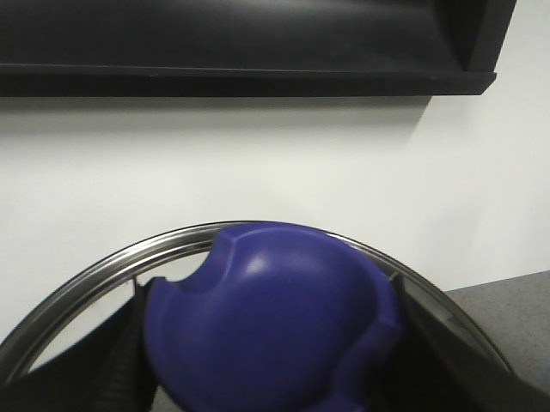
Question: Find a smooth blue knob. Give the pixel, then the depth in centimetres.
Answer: x=267, y=326, 10 centimetres

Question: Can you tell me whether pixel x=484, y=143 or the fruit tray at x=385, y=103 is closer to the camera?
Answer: not in the image

